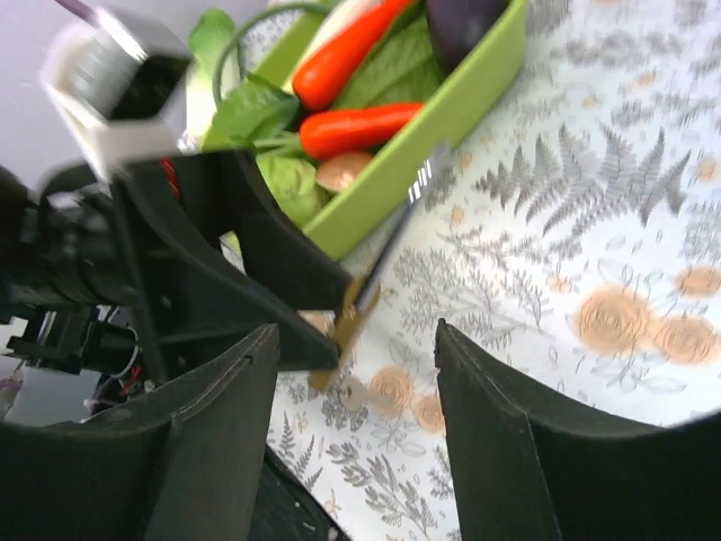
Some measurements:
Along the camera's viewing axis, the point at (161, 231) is 177 millimetres out.
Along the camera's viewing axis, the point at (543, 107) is 386 millimetres out.
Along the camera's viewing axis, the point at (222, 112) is 461 millimetres out.
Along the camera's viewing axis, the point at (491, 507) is 86 millimetres out.
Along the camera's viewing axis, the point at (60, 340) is 475 millimetres out.
